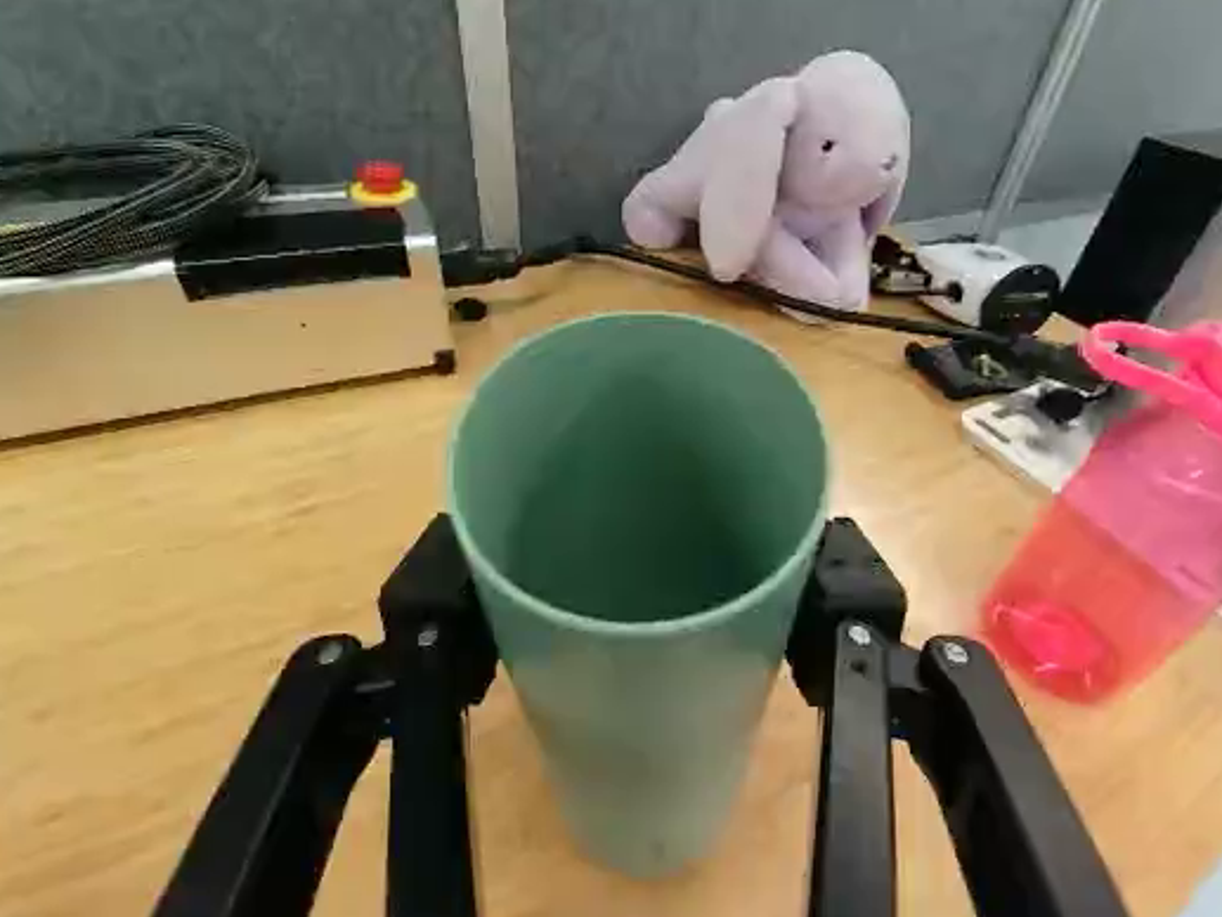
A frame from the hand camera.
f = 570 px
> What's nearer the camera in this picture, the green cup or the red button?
green cup
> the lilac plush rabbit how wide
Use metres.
0.204
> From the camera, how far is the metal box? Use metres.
0.317
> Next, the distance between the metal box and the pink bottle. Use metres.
0.496
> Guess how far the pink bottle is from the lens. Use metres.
0.200
